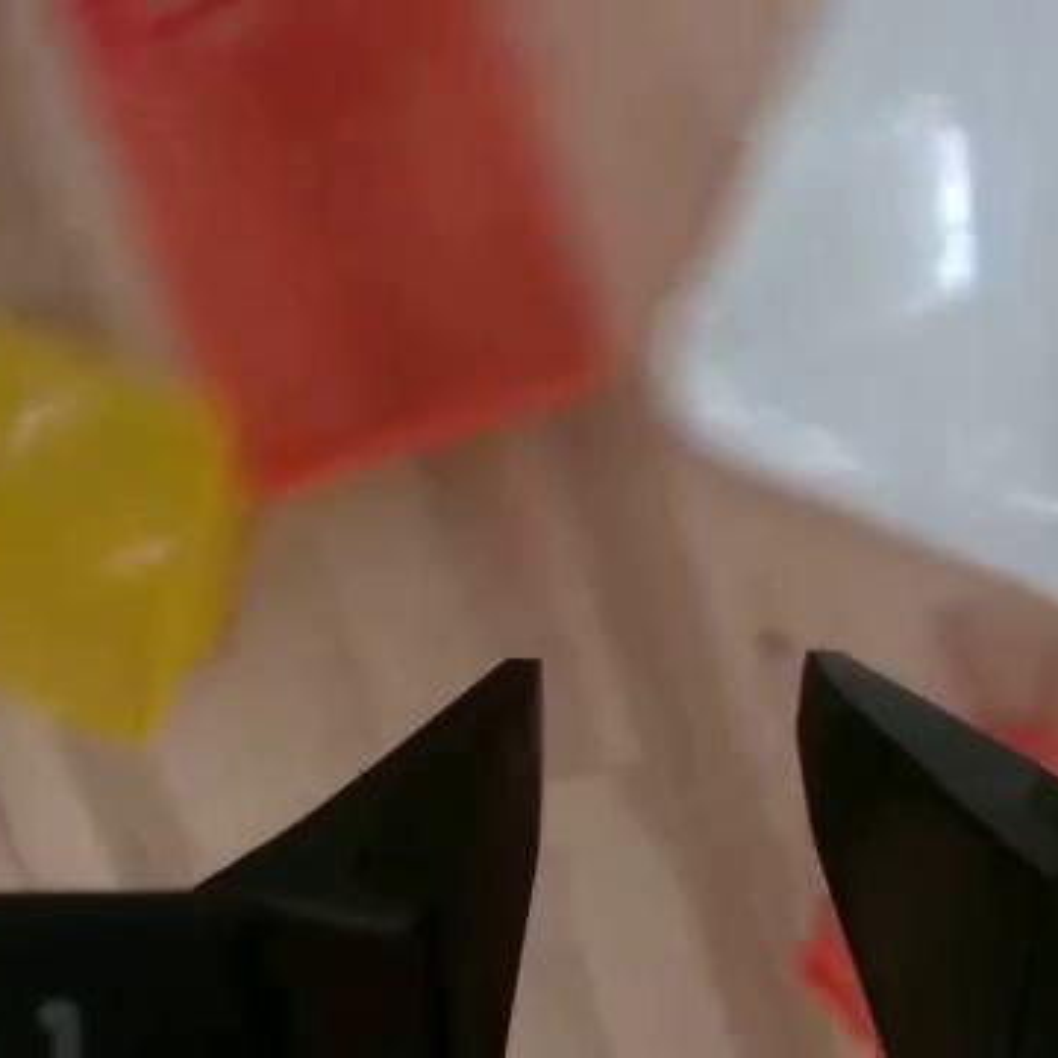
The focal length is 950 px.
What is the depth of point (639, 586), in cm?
32.8
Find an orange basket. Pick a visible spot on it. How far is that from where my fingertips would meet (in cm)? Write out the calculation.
Where the fingertips would meet: pixel (671, 695), depth: about 10.9 cm
Orange basket: pixel (318, 121), depth: about 31.2 cm
Ahead = object depth - fingertip depth = 31.2 - 10.9 = 20.3 cm
Right of the fingertips: about -9.6 cm
Down from the fingertips: about -15.4 cm
Distance = sqrt(ahead^2 + right^2 + down^2) = sqrt(20.3^2 + (-9.6)^2 + (-15.4)^2) = 27.2 cm
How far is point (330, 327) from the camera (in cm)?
32.6
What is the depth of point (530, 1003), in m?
0.369
